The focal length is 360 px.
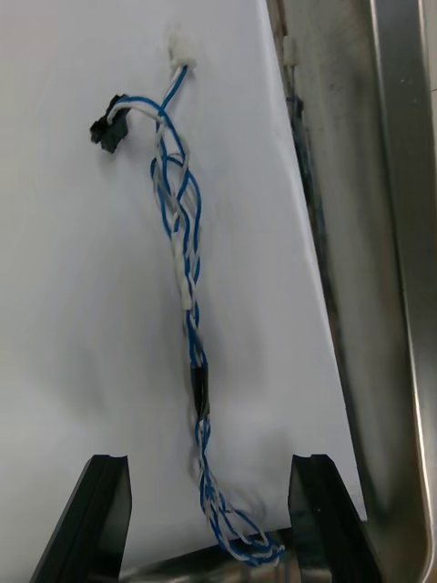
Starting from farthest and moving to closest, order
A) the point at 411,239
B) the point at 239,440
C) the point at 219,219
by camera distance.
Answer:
the point at 239,440, the point at 219,219, the point at 411,239

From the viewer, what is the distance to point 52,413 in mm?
121

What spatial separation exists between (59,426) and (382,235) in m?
0.12

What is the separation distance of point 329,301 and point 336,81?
63mm

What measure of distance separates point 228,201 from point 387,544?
137 mm

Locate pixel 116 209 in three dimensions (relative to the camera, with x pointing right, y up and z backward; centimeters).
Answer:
(-2.8, 2.4, -10.5)

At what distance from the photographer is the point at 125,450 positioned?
0.13 metres

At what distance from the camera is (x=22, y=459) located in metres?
0.12

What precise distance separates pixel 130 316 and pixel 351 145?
0.08 m

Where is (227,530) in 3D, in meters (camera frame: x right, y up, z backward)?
(0.006, -0.093, -0.139)

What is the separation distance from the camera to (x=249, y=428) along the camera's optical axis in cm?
12.9

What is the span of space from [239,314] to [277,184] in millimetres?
42

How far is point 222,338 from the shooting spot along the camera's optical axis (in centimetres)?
11.9

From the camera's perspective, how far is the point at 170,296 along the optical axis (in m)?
0.11

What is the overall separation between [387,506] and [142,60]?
165 mm

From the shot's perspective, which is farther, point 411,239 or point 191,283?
point 191,283

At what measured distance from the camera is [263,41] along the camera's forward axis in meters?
0.10

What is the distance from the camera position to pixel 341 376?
0.411ft

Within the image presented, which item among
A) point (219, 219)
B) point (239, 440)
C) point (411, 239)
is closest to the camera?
point (411, 239)

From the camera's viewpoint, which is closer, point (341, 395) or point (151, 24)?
point (151, 24)

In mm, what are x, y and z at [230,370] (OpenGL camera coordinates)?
(7, -27, -123)

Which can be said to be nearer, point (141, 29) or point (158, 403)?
point (141, 29)

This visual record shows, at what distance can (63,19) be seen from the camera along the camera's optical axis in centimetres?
9.2
